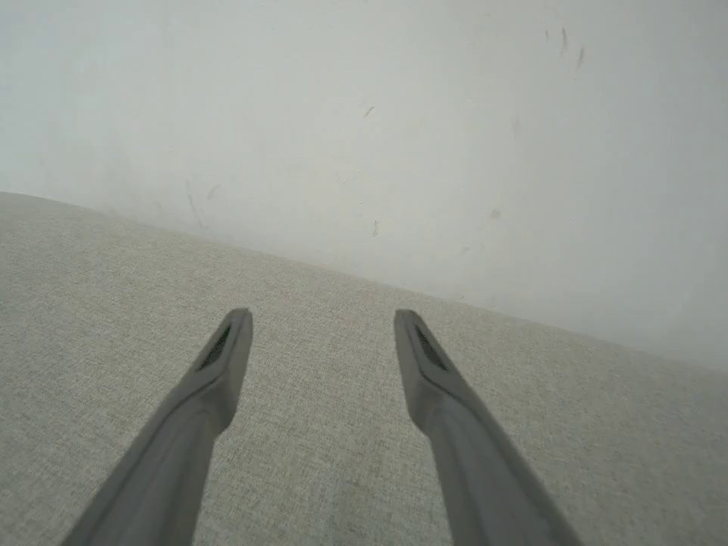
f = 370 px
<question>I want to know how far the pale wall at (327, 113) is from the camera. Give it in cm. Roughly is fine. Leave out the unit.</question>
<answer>41</answer>
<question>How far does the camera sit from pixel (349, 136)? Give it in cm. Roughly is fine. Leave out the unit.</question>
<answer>42</answer>
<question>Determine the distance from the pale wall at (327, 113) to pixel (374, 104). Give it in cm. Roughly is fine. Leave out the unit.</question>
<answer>5</answer>
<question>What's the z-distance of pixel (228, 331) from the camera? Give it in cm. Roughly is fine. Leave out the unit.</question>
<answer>9</answer>
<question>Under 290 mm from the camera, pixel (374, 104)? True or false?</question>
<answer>False</answer>
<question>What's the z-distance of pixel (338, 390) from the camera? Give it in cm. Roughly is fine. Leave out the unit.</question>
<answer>21</answer>
